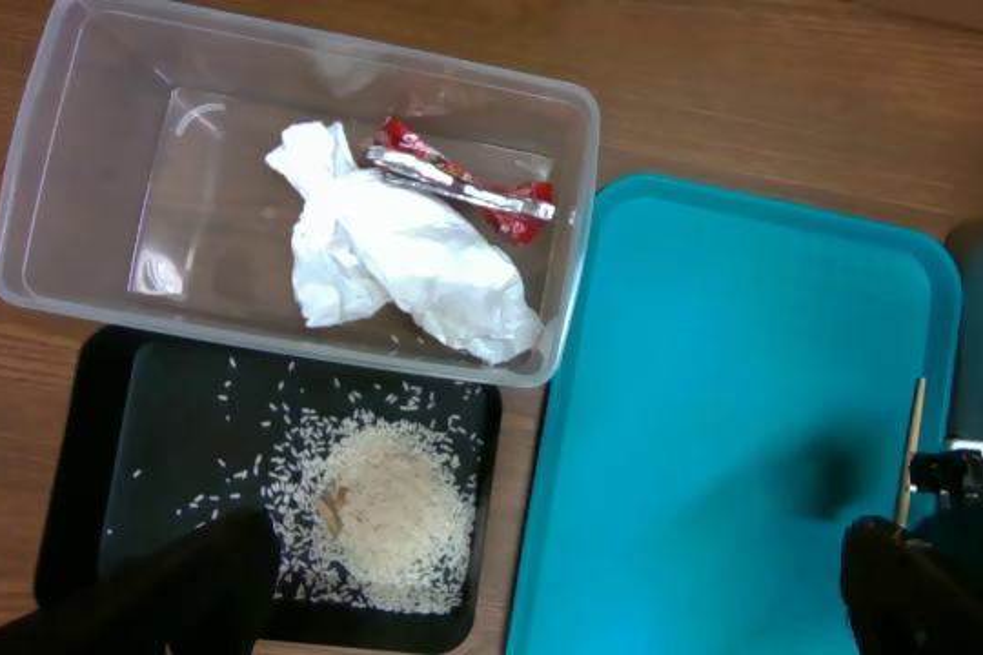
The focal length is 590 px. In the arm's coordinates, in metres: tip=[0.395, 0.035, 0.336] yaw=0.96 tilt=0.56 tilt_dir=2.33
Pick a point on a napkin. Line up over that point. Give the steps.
Napkin: pixel (406, 255)
Where the gripper would land: (506, 416)
Error right in the image ≈ -0.070 m
Error up in the image ≈ 0.110 m
Image right, in the arm's axes = (cos(yaw), sin(yaw)) = (cos(0.96), sin(0.96)) = (0.574, 0.819)
Image up, in the arm's axes = (-sin(yaw), cos(yaw)) = (-0.819, 0.574)
Move = error right * image right + error up * image up = -0.070 * (0.574, 0.819) + 0.110 * (-0.819, 0.574) = (-0.130, 0.006) m
Target = tip + move = (0.395, 0.035) + (-0.130, 0.006) = (0.265, 0.041) m
Length of the move = sqrt((-0.130)^2 + 0.006^2) = 0.130 m
Lined up already (within 0.02 m)? 0.130 >= 0.02, so no
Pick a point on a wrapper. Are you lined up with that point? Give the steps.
Wrapper: pixel (463, 173)
Where the gripper would land: (506, 416)
Error right in the image ≈ -0.033 m
Error up in the image ≈ 0.170 m
Image right, in the arm's axes = (cos(yaw), sin(yaw)) = (cos(0.96), sin(0.96)) = (0.574, 0.819)
Image up, in the arm's axes = (-sin(yaw), cos(yaw)) = (-0.819, 0.574)
Move = error right * image right + error up * image up = -0.033 * (0.574, 0.819) + 0.170 * (-0.819, 0.574) = (-0.158, 0.071) m
Target = tip + move = (0.395, 0.035) + (-0.158, 0.071) = (0.237, 0.106) m
Length of the move = sqrt((-0.158)^2 + 0.071^2) = 0.173 m
Lined up (within 0.02 m)? 0.173 >= 0.02, so no
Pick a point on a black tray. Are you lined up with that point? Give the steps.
Black tray: pixel (79, 453)
Where the gripper would land: (506, 416)
Error right in the image ≈ -0.275 m
Error up in the image ≈ -0.024 m
Image right, in the arm's axes = (cos(yaw), sin(yaw)) = (cos(0.96), sin(0.96)) = (0.574, 0.819)
Image up, in the arm's axes = (-sin(yaw), cos(yaw)) = (-0.819, 0.574)
Move = error right * image right + error up * image up = -0.275 * (0.574, 0.819) + (-0.024) * (-0.819, 0.574) = (-0.138, -0.239) m
Target = tip + move = (0.395, 0.035) + (-0.138, -0.239) = (0.257, -0.204) m
Length of the move = sqrt((-0.138)^2 + (-0.239)^2) = 0.276 m
Lined up (within 0.02 m)? 0.276 >= 0.02, so no
